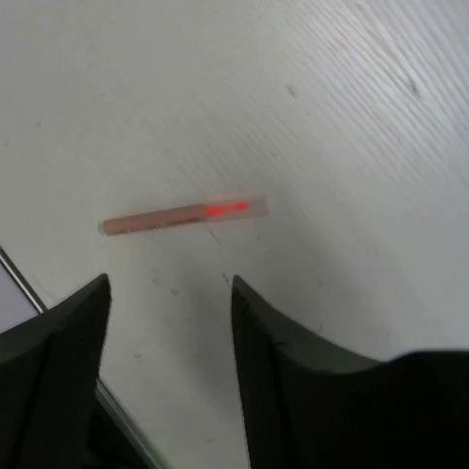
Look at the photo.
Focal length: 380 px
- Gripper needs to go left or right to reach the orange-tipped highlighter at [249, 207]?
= right
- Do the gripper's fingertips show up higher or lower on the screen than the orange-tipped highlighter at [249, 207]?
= lower
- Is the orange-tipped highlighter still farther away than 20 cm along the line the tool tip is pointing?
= no
